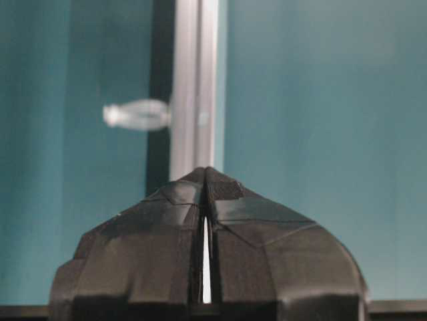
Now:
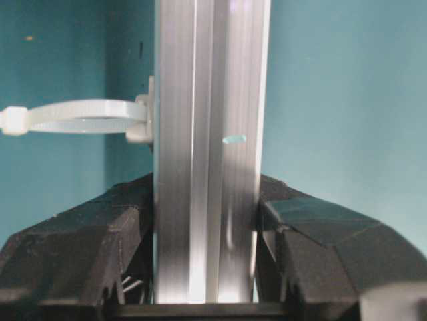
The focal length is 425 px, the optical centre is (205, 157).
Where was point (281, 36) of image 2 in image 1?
[239, 82]
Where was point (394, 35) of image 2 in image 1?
[302, 80]
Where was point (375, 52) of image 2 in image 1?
[293, 90]
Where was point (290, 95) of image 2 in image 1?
[246, 115]
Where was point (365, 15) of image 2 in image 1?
[284, 70]
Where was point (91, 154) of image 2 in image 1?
[128, 151]
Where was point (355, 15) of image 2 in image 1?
[279, 70]
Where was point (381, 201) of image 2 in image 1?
[308, 179]
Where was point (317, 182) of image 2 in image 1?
[267, 167]
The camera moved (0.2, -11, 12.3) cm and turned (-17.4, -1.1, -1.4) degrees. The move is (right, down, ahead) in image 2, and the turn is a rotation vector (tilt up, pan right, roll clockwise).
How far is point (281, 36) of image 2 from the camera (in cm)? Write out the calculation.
Same point in image 1: (239, 82)
Lens distortion: small
Without the rotation = (239, 82) rotated by (17.4, 1.1, 1.4) degrees = (255, -63)
Disparity in y = -63 - 36 = -99 px
Pixels from centre = -63 - 157 = -220 px
Depth = (focal length · move down - pixels from centre · move ahead) / disparity = (425 · (-11) - (-220) · 12.3) / (-99) = (-4675 - (-2706)) / (-99) = -1969 / (-99) = 19.9 cm
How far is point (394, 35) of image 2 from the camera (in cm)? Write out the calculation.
Same point in image 1: (302, 80)
Lens distortion: small
Without the rotation = (302, 80) rotated by (17.4, 1.1, 1.4) degrees = (326, -64)
Disparity in y = -64 - 35 = -99 px
Pixels from centre = -64 - 157 = -221 px
Depth = (focal length · move down - pixels from centre · move ahead) / disparity = (425 · (-11) - (-221) · 12.3) / (-99) = (-4675 - (-2718.3)) / (-99) = -1956.7 / (-99) = 19.8 cm
